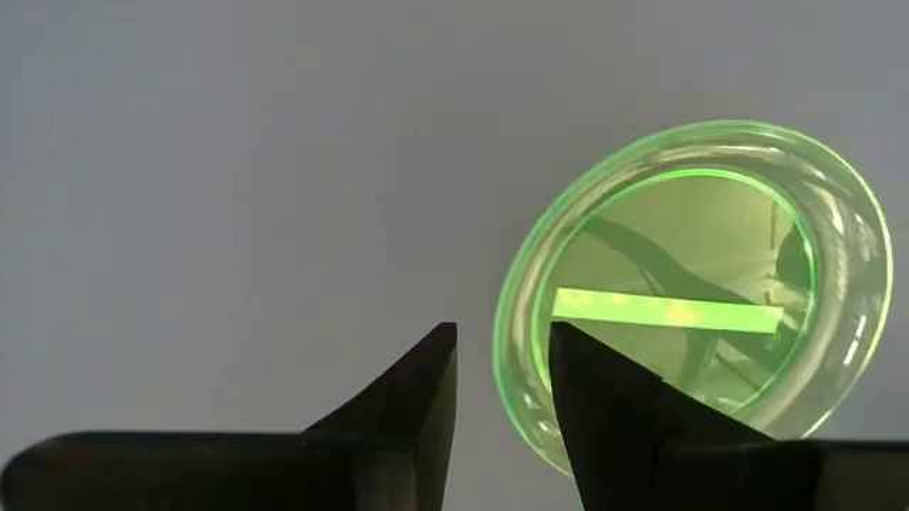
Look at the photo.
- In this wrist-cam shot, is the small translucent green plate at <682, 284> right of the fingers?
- yep
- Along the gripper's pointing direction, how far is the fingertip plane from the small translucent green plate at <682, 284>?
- 80 mm or so.
